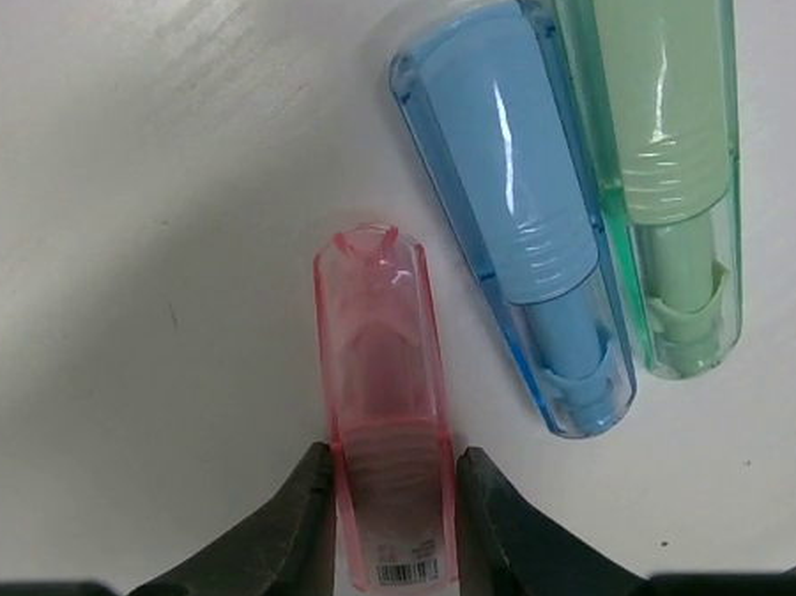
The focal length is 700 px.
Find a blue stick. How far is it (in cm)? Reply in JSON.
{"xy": [513, 206], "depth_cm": 11.2}
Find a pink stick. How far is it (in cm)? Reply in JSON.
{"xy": [381, 347], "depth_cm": 12.7}
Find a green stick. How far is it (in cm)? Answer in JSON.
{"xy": [664, 117], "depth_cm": 10.8}
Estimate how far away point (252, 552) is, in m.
0.087
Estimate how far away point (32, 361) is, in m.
0.131
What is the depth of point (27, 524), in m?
0.148
